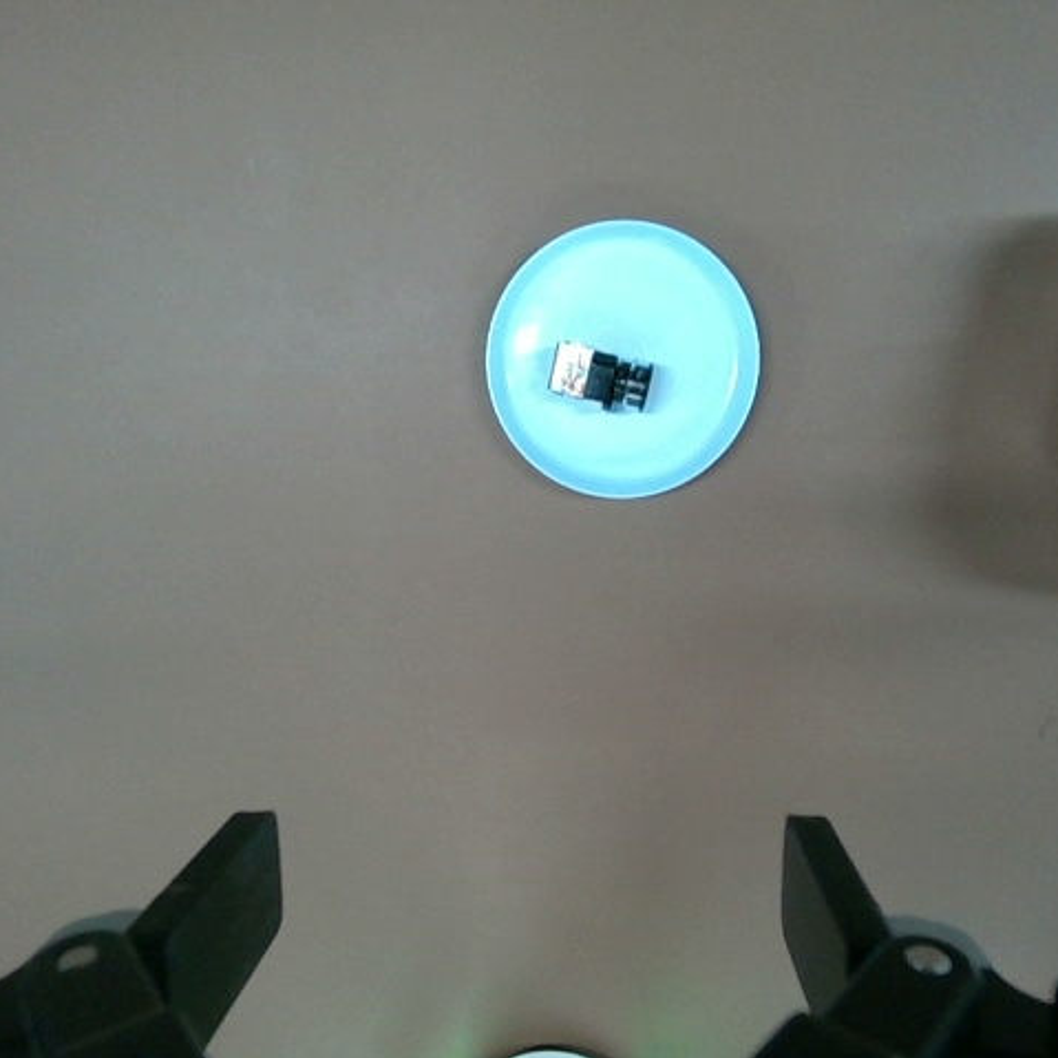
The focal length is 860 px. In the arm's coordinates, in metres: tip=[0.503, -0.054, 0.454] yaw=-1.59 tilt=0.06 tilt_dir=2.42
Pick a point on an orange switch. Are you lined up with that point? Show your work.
Orange switch: pixel (597, 378)
Spot straight below the gripper: (596, 540)
Error right in the image ≈ 0.005 m
Error up in the image ≈ 0.114 m
Image right, in the arm's axes = (cos(yaw), sin(yaw)) = (cos(-1.59), sin(-1.59)) = (-0.019, -1.000)
Image up, in the arm's axes = (-sin(yaw), cos(yaw)) = (1.000, -0.019)
Move = error right · image right + error up · image up = 0.005 · (-0.019, -1.000) + 0.114 · (1.000, -0.019) = (0.114, -0.007) m
New position = tip + move = (0.503, -0.054) + (0.114, -0.007) = (0.617, -0.061) m
Length of the move = √(0.114² + (-0.007)²) = 0.114 m
Lined up (within 0.02 m)? 0.114 ≥ 0.02, so no
